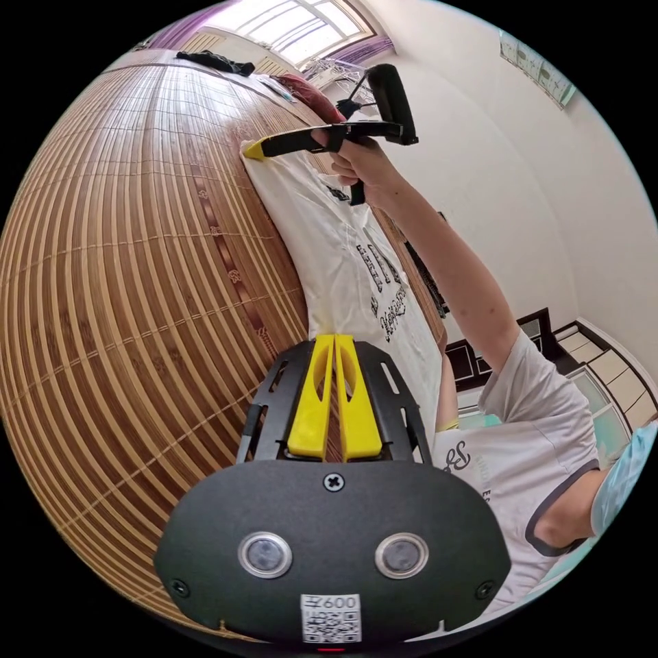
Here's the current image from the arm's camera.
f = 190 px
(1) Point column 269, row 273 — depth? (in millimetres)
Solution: 217 millimetres
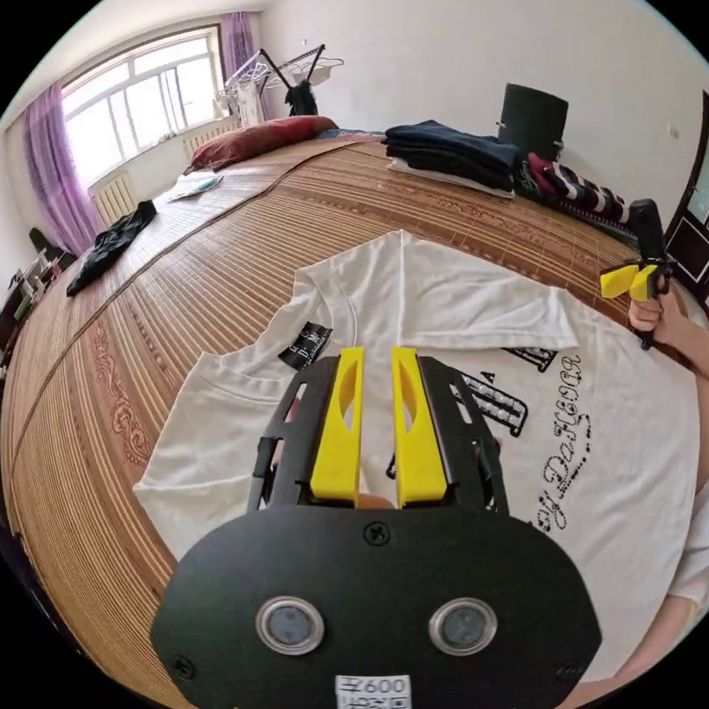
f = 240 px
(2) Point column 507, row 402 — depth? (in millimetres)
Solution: 235 millimetres
